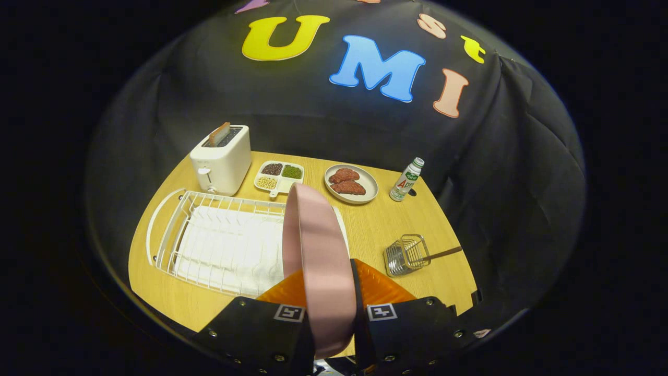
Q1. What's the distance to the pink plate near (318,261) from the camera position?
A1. 8.3 centimeters

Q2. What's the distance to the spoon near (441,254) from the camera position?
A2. 29.8 centimeters

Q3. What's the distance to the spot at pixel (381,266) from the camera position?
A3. 38.1 centimeters

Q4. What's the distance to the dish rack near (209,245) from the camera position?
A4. 29.2 centimeters

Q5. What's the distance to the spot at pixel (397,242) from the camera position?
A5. 37.4 centimeters

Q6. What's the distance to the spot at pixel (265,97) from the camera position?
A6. 50.6 centimeters

